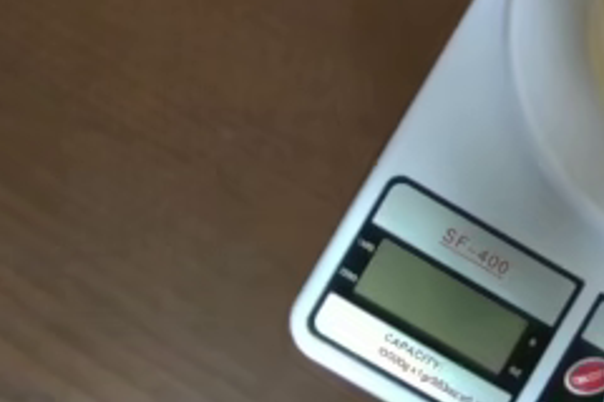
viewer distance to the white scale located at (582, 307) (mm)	251
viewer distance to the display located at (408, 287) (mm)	249
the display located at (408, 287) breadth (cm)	2
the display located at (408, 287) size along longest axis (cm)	5
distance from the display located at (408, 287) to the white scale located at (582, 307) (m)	0.05
